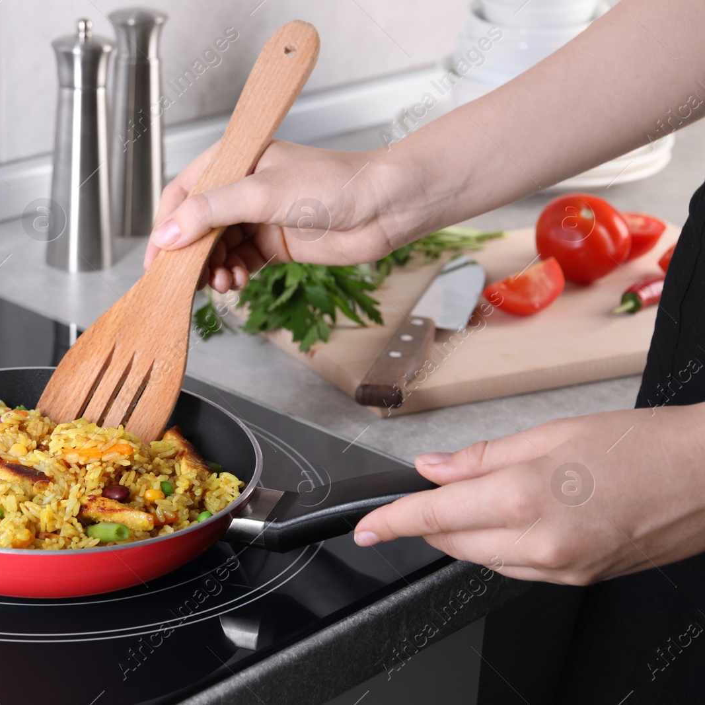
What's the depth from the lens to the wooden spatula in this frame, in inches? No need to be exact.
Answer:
35
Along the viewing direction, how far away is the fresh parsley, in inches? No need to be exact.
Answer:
41
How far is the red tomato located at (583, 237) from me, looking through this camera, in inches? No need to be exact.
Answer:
44
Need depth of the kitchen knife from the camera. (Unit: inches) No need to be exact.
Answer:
41
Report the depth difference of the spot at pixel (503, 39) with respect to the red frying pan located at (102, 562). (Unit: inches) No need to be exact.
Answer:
21
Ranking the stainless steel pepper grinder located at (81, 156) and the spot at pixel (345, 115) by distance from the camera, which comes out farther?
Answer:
spot at pixel (345, 115)
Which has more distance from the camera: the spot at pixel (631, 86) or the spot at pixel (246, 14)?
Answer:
spot at pixel (246, 14)
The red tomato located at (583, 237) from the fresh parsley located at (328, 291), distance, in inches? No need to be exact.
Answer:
8
